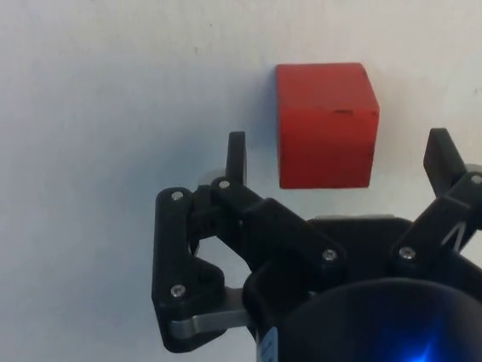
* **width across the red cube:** 4.9 centimeters.
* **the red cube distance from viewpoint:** 25.1 centimeters.
